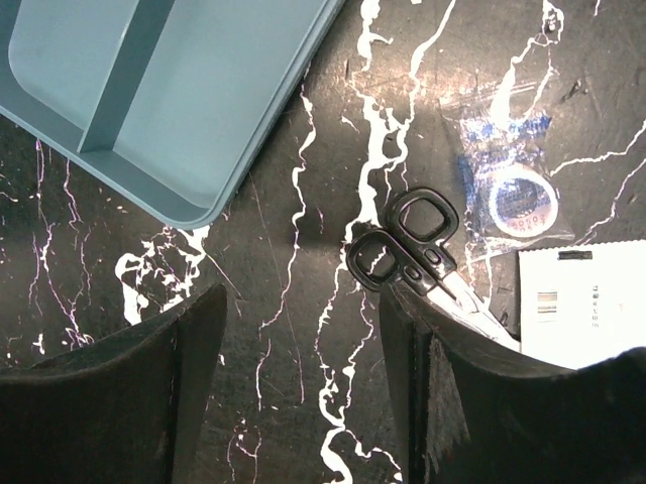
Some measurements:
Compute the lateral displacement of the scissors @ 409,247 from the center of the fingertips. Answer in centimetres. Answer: right: 5.3 centimetres
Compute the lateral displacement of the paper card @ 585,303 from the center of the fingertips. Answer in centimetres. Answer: right: 14.2 centimetres
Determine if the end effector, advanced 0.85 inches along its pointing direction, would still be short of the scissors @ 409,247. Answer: yep
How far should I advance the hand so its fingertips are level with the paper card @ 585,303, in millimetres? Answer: roughly 20 millimetres
